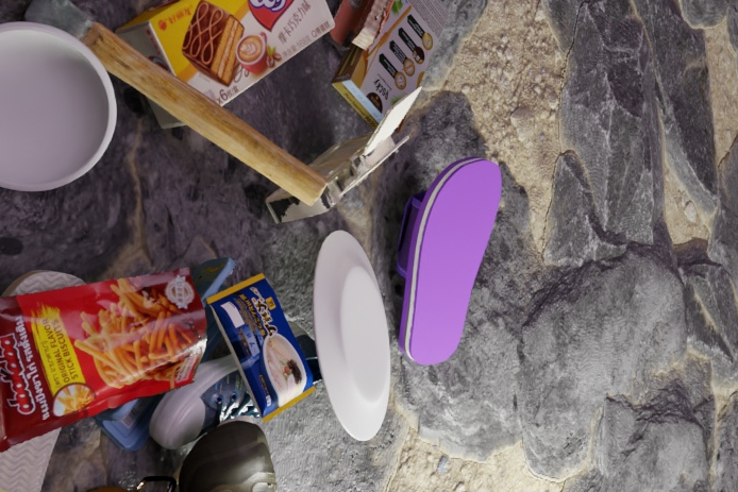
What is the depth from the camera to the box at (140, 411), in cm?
98.1
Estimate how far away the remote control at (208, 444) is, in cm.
99.4
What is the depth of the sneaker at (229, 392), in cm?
102.0
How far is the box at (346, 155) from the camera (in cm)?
105.4
